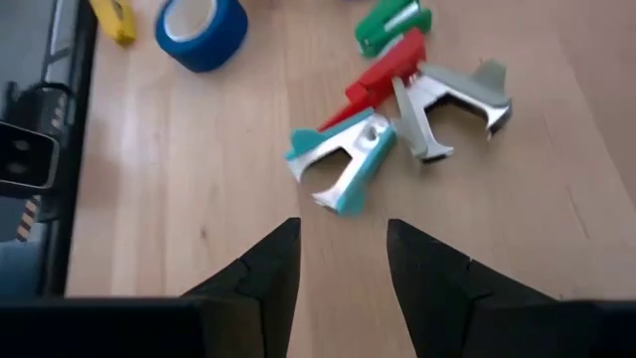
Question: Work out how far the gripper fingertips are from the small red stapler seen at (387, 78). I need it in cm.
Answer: 9 cm

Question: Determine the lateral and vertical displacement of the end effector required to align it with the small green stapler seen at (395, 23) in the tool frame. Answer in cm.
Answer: right 3 cm, then up 7 cm

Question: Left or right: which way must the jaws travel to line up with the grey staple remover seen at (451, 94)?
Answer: right

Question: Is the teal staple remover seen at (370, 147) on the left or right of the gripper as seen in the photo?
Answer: right

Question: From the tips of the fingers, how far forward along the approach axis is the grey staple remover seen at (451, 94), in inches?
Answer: 2 in

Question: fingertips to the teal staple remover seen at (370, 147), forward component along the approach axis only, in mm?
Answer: 51 mm

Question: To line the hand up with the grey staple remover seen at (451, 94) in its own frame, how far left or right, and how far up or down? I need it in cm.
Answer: right 5 cm, then up 4 cm

